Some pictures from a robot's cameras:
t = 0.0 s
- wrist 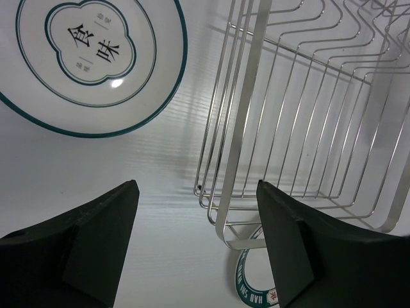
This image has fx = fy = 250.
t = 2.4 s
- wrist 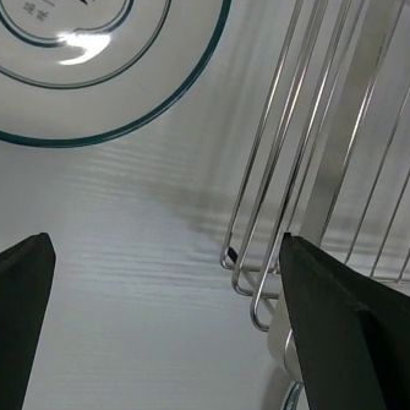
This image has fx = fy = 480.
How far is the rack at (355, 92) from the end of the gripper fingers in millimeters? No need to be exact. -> 105 mm
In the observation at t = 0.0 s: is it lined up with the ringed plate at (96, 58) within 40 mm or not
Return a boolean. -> false
